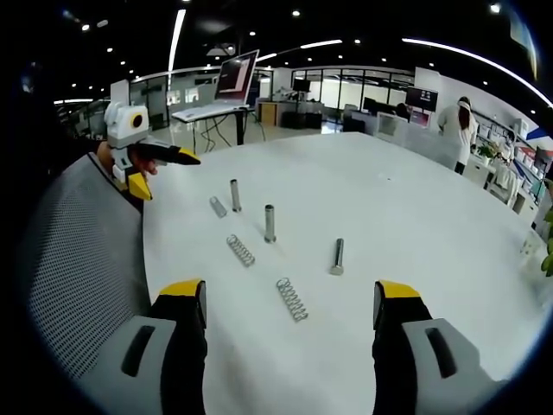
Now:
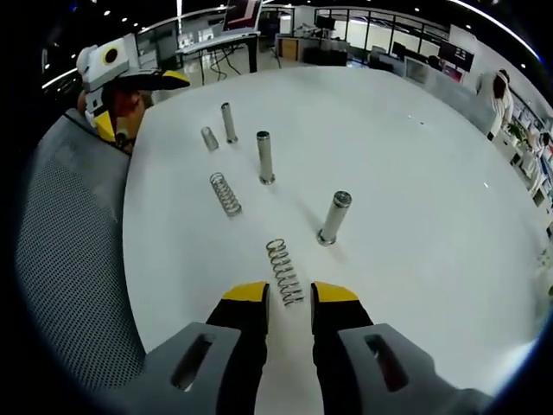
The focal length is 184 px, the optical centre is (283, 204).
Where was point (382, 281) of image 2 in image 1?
[363, 298]
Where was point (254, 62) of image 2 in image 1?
[241, 132]
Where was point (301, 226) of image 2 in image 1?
[299, 270]
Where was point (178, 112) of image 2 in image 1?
[182, 179]
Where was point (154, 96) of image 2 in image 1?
hidden
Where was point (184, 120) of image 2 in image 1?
[190, 188]
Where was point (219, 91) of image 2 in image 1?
[216, 162]
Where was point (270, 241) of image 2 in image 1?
[279, 280]
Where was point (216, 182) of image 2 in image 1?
[232, 242]
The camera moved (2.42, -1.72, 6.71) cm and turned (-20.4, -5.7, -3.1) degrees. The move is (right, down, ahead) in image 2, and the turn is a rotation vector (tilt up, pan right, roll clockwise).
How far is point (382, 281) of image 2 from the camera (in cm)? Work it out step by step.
Same point in image 1: (363, 298)
Lens distortion: too large to triangulate
Estimated depth ≈ 12.7 cm
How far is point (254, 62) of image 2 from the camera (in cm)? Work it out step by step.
Same point in image 1: (241, 132)
Lens distortion: too large to triangulate
Estimated depth ≈ 65.7 cm
